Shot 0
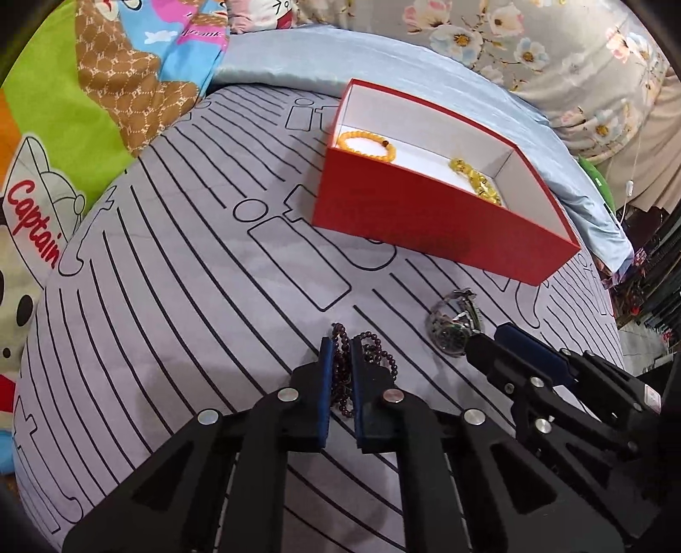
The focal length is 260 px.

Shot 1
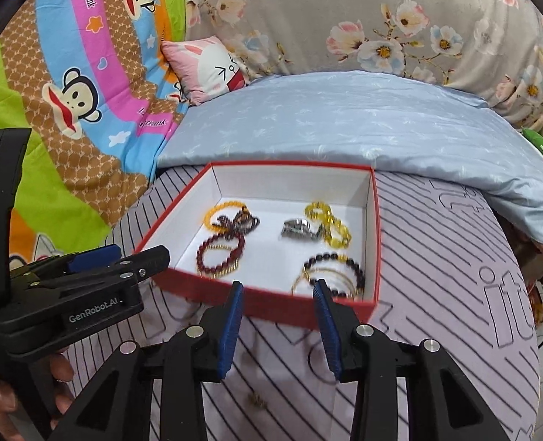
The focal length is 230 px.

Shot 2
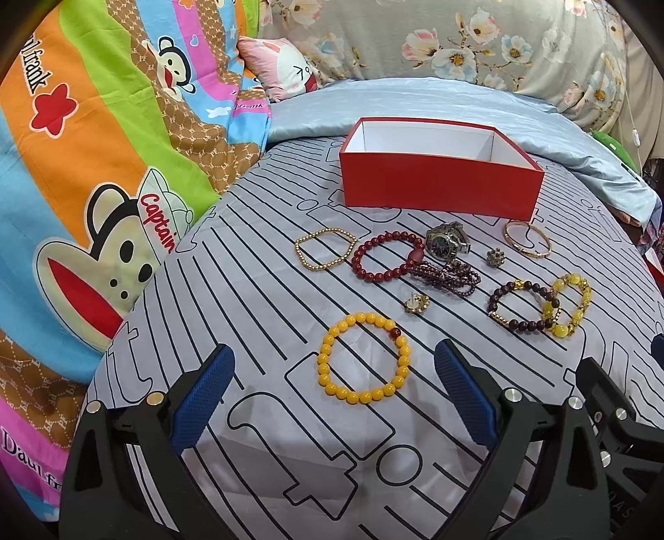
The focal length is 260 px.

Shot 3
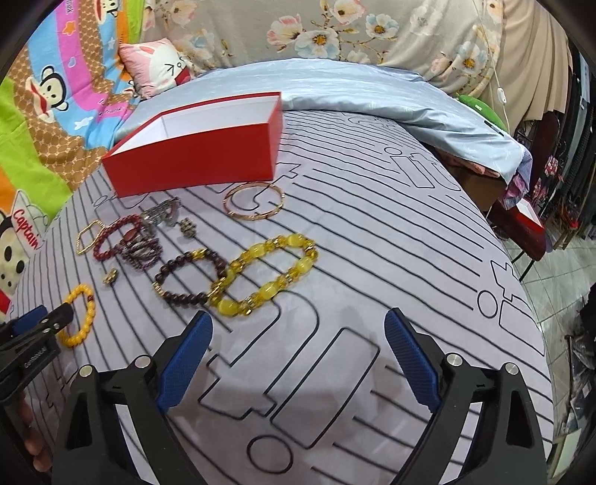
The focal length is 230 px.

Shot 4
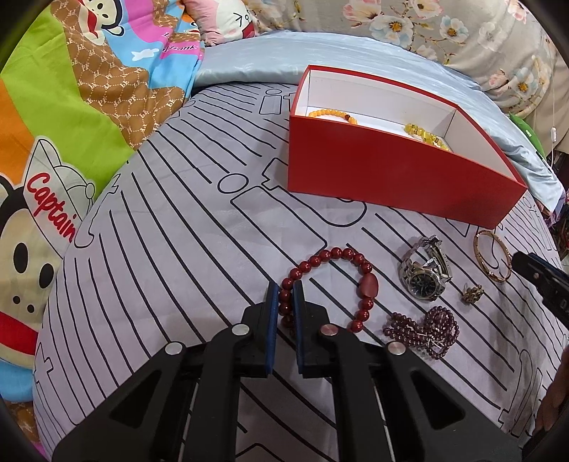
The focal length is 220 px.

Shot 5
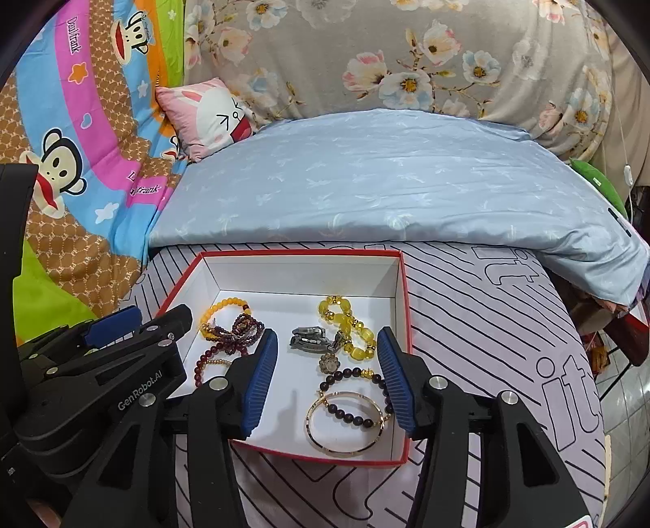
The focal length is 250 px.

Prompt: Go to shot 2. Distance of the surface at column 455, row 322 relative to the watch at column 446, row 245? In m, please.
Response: 0.070

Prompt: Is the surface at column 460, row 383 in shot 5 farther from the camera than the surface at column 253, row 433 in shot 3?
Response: yep

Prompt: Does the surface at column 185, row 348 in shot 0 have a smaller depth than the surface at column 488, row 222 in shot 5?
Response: yep

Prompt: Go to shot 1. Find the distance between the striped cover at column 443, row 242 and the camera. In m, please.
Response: 0.227

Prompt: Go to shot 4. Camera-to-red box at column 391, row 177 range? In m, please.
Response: 0.142

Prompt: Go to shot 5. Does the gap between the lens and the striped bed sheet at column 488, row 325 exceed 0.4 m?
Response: nope

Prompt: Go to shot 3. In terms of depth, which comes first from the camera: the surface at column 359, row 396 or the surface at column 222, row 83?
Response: surface at column 359, row 396

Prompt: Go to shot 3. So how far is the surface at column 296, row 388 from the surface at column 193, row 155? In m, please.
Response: 0.233

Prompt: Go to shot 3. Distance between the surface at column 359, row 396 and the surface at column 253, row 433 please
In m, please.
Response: 0.063

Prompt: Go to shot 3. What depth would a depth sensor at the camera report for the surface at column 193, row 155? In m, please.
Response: 0.213

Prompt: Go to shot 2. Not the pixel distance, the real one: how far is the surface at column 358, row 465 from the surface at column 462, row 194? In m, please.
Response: 0.260

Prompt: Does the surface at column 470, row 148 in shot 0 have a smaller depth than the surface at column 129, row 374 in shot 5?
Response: nope

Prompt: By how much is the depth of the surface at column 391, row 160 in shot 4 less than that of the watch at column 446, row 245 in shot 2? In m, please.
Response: 0.076

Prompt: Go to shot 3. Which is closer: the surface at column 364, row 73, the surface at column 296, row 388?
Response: surface at column 296, row 388

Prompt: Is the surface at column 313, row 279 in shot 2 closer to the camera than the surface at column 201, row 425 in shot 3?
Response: nope

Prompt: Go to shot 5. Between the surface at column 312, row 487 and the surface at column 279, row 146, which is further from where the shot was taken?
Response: surface at column 279, row 146

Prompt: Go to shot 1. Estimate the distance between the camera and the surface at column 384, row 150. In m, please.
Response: 0.342

